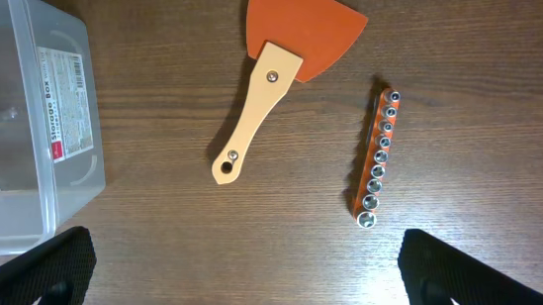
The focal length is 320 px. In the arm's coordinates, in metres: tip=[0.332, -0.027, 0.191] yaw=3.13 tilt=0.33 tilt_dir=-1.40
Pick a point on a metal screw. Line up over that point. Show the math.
Metal screw: pixel (271, 76)
Spot straight below the gripper: (258, 140)
Gap right in the picture ≈ 0.010 m
Gap up in the picture ≈ 0.058 m
Picture right, in the arm's axes = (cos(yaw), sin(yaw)) = (cos(3.13), sin(3.13)) = (-1.000, 0.012)
Picture up, in the arm's axes = (-sin(yaw), cos(yaw)) = (-0.012, -1.000)
Move = gap right × picture right + gap up × picture up = 0.010 × (-1.000, 0.012) + 0.058 × (-0.012, -1.000) = (-0.011, -0.058) m
New position = tip + move = (0.332, -0.027) + (-0.011, -0.058) = (0.321, -0.085) m
Length of the move = √((-0.011)² + (-0.058)²) = 0.059 m
Lined up to begin with (within 0.02 m)? 0.059 ≥ 0.02, so no
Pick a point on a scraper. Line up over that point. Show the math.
Scraper: pixel (304, 28)
Spot straight below the gripper: (258, 140)
Gap right in the picture ≈ 0.037 m
Gap up in the picture ≈ 0.097 m
Picture right, in the arm's axes = (cos(yaw), sin(yaw)) = (cos(3.13), sin(3.13)) = (-1.000, 0.012)
Picture up, in the arm's axes = (-sin(yaw), cos(yaw)) = (-0.012, -1.000)
Move = gap right × picture right + gap up × picture up = 0.037 × (-1.000, 0.012) + 0.097 × (-0.012, -1.000) = (-0.038, -0.097) m
New position = tip + move = (0.332, -0.027) + (-0.038, -0.097) = (0.294, -0.124) m
Length of the move = √((-0.038)² + (-0.097)²) = 0.104 m
Lined up to begin with (within 0.02 m)? 0.104 ≥ 0.02, so no
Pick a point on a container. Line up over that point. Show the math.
Container: pixel (16, 172)
Spot straight below the gripper: (258, 140)
Gap right in the picture ≈ -0.242 m
Gap up in the picture ≈ -0.036 m
Picture right, in the arm's axes = (cos(yaw), sin(yaw)) = (cos(3.13), sin(3.13)) = (-1.000, 0.012)
Picture up, in the arm's axes = (-sin(yaw), cos(yaw)) = (-0.012, -1.000)
Move = gap right × picture right + gap up × picture up = -0.242 × (-1.000, 0.012) + (-0.036) × (-0.012, -1.000) = (0.242, 0.033) m
New position = tip + move = (0.332, -0.027) + (0.242, 0.033) = (0.574, 0.006) m
Length of the move = √(0.242² + 0.033²) = 0.244 m
Lined up to begin with (within 0.02 m)? 0.244 ≥ 0.02, so no
